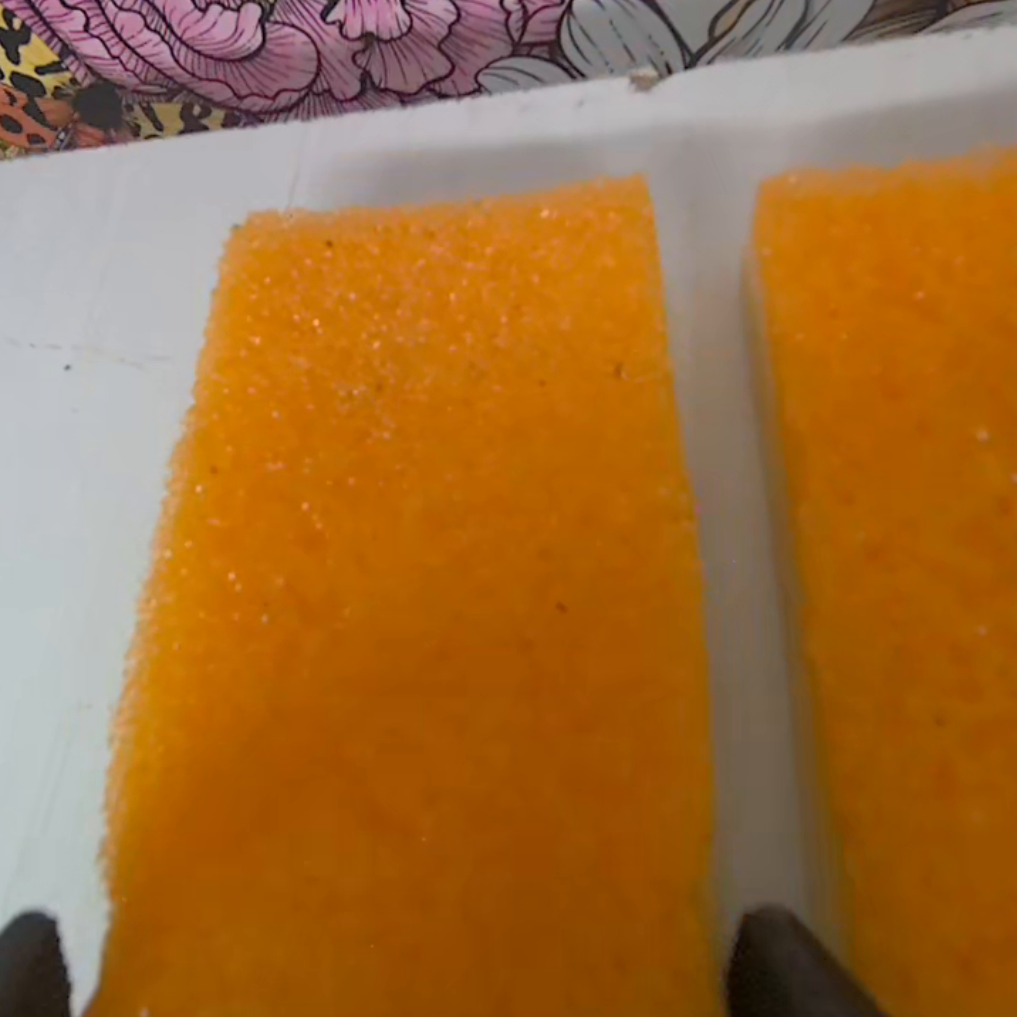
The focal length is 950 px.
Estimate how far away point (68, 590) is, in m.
0.16
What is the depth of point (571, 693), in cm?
10.7
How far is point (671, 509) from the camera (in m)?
0.12
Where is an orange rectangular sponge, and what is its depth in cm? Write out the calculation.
Location: (409, 753)
Opposite edges: (125, 700), (706, 664)
Size in pixels = sqrt((706 - 125)^2 + (700 - 664)^2) = 582 px
Physical size: about 6.9 cm
Distance from the camera = focal length * physical size / size in pixels = 950 * 6.9 / 582 = 11.3 cm
